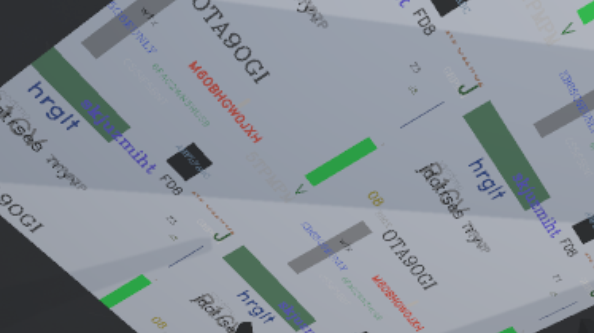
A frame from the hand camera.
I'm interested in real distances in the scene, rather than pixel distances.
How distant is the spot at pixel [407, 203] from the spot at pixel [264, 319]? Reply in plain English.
My estimate is 8.5 centimetres.
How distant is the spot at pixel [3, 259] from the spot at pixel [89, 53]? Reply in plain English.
My estimate is 10.2 centimetres.
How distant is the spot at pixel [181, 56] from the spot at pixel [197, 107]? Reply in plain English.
My estimate is 1.9 centimetres.
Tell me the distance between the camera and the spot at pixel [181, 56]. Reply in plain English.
21.3 centimetres from the camera.
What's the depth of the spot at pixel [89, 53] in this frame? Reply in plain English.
Depth: 21.6 centimetres.
